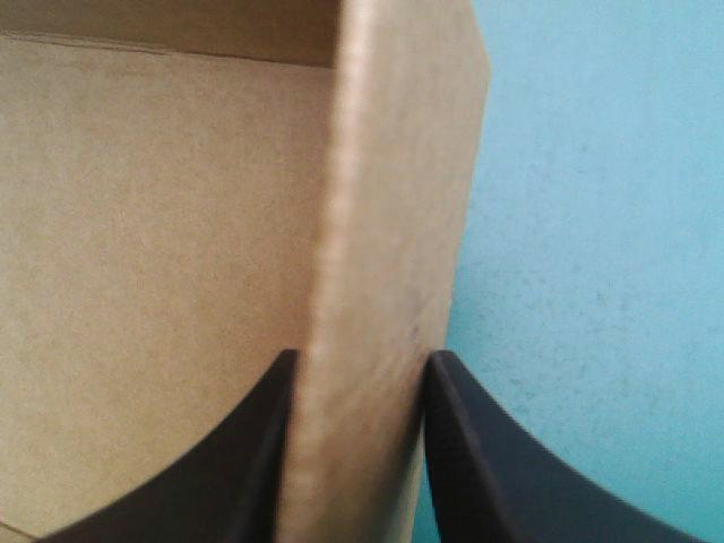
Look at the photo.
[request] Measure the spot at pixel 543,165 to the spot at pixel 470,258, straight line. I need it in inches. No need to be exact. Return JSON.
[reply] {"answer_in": 2}
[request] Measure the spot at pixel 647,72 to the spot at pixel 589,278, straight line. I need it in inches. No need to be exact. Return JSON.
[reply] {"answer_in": 4}
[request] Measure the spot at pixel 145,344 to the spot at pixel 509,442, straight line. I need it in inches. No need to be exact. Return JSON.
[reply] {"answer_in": 5}
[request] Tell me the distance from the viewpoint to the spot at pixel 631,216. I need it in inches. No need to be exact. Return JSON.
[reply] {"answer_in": 10}
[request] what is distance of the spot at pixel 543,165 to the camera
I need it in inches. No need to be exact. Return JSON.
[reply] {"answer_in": 10}
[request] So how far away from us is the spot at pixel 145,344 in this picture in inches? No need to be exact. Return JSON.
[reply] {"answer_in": 7}
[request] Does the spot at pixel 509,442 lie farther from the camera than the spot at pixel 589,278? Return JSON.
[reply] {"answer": false}
